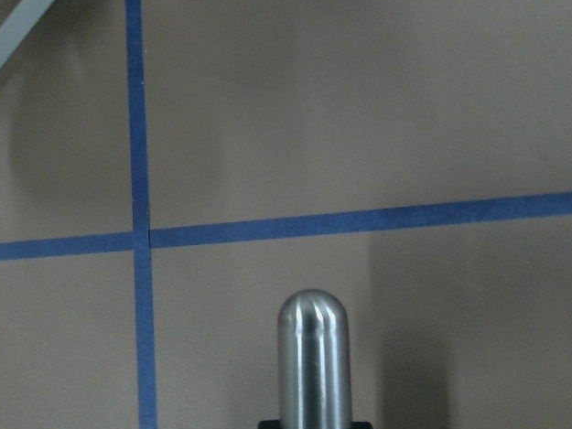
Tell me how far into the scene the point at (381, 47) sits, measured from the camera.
Its depth is about 0.200 m.
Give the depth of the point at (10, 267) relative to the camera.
It's about 0.236 m away.
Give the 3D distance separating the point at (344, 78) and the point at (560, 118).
Best guess: 0.095 m.
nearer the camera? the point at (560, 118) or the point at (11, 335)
The point at (560, 118), it seems.
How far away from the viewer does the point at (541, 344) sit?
About 0.175 m.
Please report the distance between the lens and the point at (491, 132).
Depth: 0.186 m.
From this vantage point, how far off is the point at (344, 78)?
That's 0.203 m.
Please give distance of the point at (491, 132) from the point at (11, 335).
It's about 0.265 m.
